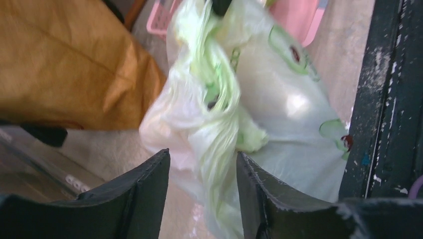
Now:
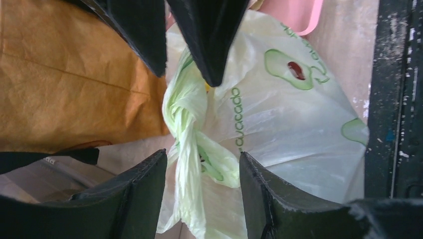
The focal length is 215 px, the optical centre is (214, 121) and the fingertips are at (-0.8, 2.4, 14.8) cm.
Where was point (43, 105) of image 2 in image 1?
[13, 64]
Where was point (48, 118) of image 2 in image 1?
[16, 81]
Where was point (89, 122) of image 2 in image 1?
[63, 97]
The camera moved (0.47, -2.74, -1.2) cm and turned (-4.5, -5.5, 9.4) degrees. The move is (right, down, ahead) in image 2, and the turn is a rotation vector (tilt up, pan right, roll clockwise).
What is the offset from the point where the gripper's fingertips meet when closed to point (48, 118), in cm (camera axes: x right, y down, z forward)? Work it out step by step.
In image 1: (16, 81)
Lens distortion: small
Without the rotation = (16, 81) rotated by (4.5, 5.5, -9.4) degrees = (44, 97)
Disparity in y = 97 − 118 = -21 px
Pixels from centre = 97 − 121 = -24 px
Depth = (focal length × move down − pixels from centre × move ahead) ÷ disparity = (215 × (-2.74) − (-24) × (-1.2)) ÷ (-21) = (-589.1 − 28.8) ÷ (-21) = -617.9 ÷ (-21) = 29.4 cm
Right of the camera ≈ -23.1 cm
Down from the camera ≈ -0.3 cm
Offset = (right, down, depth) − fingertips = (-23.1, -0.3, 29.4) − (-0.8, 2.4, 14.8) = (-22.3, -2.7, 14.6) cm
Between the fingers? no
